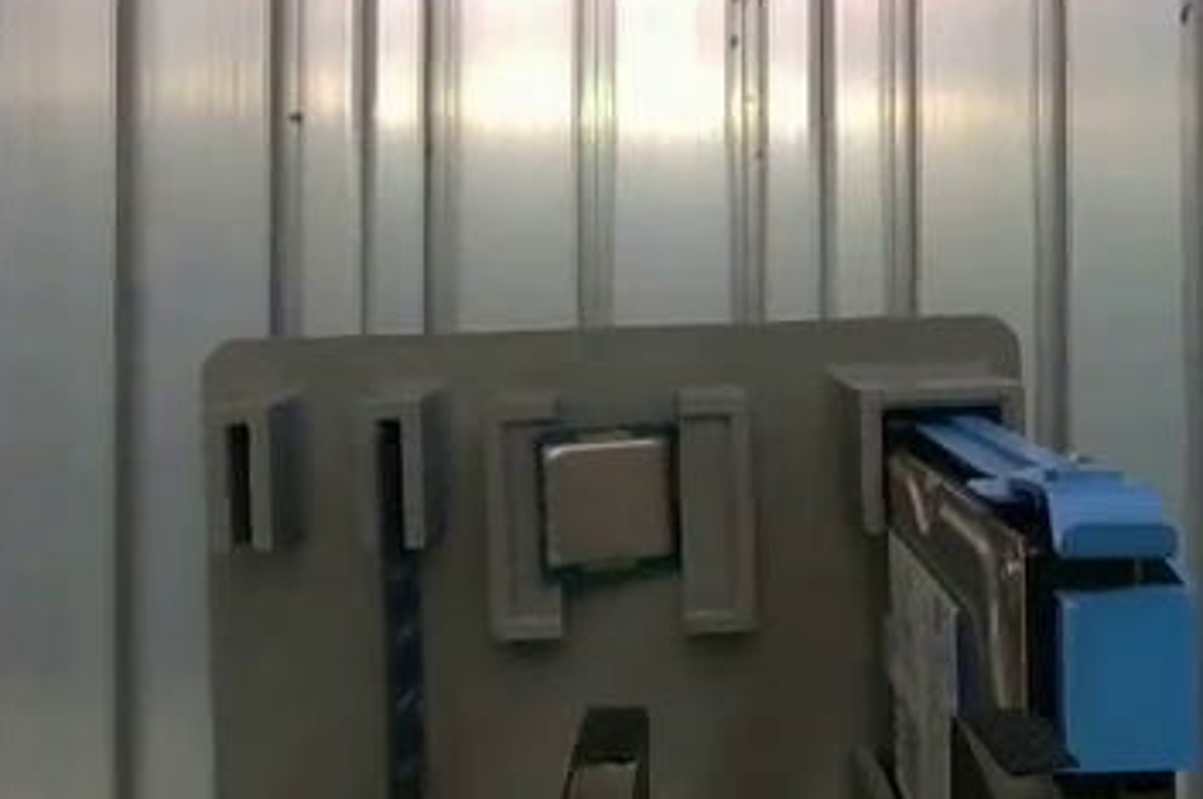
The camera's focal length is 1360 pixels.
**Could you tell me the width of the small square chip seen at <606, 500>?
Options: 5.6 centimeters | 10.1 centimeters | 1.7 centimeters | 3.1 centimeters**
3.1 centimeters

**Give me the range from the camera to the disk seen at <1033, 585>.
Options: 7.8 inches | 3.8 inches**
7.8 inches

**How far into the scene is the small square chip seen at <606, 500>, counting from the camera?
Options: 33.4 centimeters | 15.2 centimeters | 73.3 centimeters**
33.4 centimeters

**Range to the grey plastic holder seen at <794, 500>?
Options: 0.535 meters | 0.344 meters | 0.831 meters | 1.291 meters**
0.344 meters

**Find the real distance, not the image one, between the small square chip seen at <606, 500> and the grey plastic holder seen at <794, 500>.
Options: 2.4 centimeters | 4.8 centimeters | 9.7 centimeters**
4.8 centimeters

